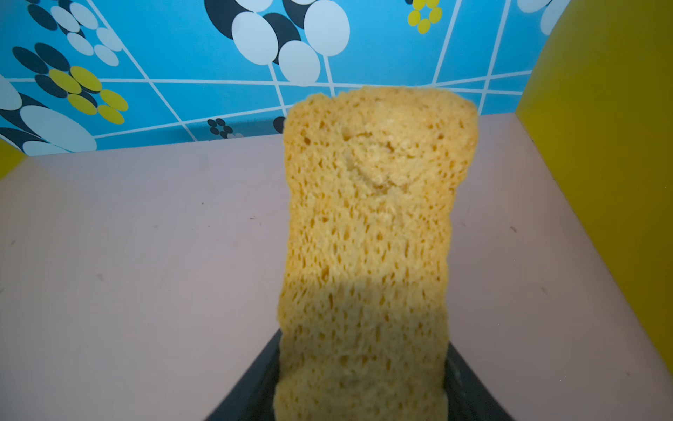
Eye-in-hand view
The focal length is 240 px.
the sponge sideways correction (centimetres): 0.8 right
the sponge offset from the jaw tips along pointing direction (centimetres): 0.5
vertical error from the gripper axis to the sponge, wrist view (centimetres): 7.2 up
